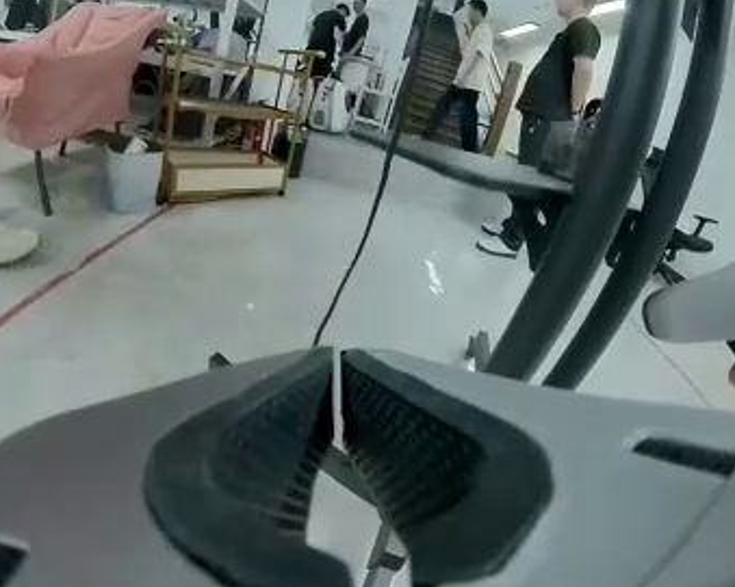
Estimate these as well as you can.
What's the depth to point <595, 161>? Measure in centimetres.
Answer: about 22.5 centimetres
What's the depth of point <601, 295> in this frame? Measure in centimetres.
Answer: about 42.5 centimetres
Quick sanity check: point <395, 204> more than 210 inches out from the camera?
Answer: no
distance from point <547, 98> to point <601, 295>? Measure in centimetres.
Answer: about 155.5 centimetres
